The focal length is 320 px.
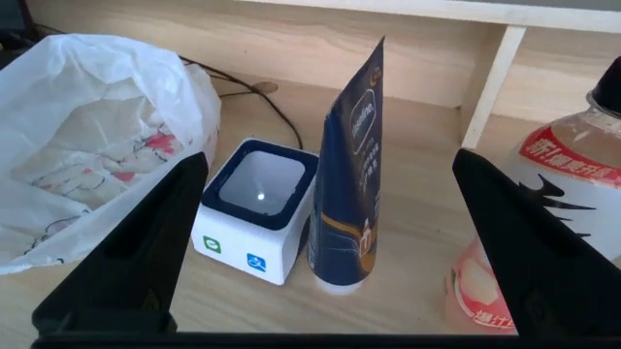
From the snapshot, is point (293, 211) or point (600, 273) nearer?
point (600, 273)

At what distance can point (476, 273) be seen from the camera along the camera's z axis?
8.21 inches

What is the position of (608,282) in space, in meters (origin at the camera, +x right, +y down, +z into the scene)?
(0.063, 0.022, 0.066)

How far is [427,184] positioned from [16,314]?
422mm

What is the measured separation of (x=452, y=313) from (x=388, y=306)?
2.03 inches

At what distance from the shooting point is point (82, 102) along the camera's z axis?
18.50 inches

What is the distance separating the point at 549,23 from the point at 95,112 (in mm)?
588

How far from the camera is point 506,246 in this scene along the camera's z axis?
9.1cm

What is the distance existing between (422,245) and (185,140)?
32.4 centimetres

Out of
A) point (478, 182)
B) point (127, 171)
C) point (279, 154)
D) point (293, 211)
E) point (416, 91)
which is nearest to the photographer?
point (478, 182)

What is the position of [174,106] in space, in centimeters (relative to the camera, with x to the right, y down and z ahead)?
(-18.7, -9.8, 43.8)

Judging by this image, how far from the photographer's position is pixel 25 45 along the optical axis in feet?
2.239

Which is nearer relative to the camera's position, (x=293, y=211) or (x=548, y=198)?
(x=548, y=198)

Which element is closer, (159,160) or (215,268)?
(215,268)

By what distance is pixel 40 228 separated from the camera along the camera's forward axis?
328 millimetres

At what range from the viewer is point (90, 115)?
477 millimetres

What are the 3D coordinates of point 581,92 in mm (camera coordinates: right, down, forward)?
(353, -109, 404)

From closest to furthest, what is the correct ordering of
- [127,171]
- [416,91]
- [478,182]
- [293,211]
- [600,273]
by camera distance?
[600,273] < [478,182] < [293,211] < [127,171] < [416,91]

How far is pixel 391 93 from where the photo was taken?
51.3 centimetres

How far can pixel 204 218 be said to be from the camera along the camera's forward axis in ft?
0.897

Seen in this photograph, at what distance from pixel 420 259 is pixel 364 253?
0.101 m

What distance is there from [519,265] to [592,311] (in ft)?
0.069

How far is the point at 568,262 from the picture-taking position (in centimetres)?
7.3
